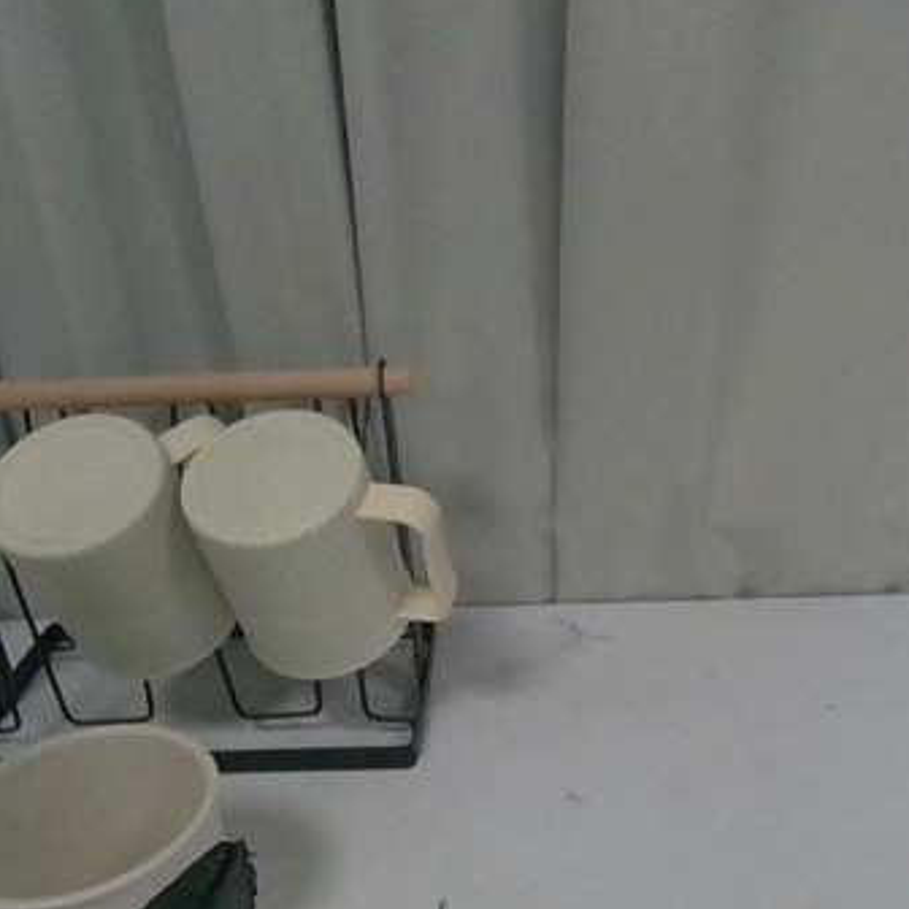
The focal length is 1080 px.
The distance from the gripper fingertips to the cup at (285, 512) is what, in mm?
344 millimetres.
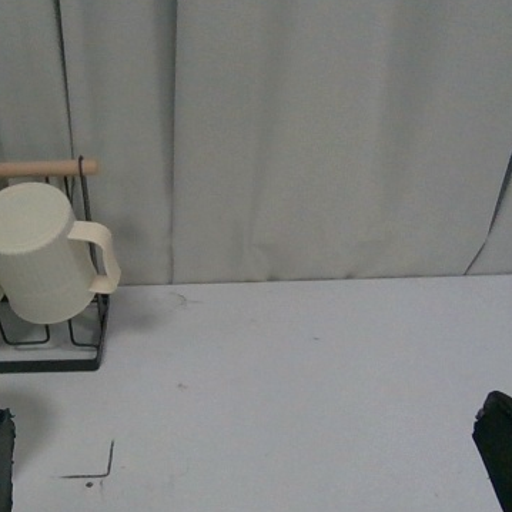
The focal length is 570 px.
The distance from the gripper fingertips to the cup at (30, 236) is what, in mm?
345 millimetres.
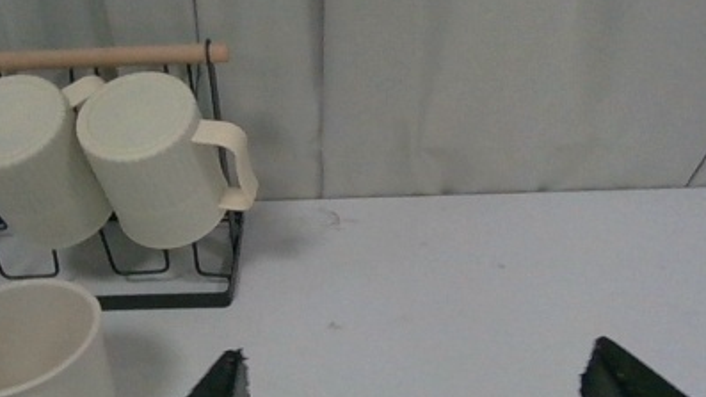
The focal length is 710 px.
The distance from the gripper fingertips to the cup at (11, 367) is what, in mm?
383 millimetres.
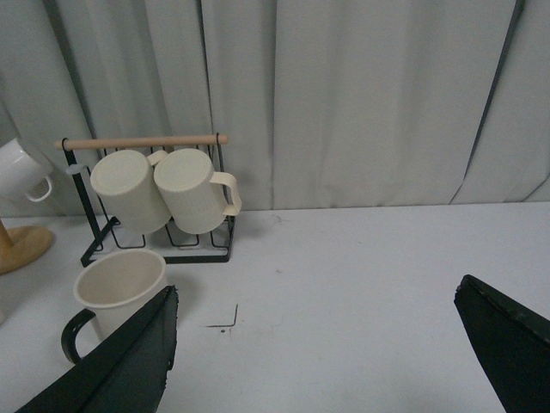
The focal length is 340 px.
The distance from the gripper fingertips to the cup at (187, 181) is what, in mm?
344 millimetres.
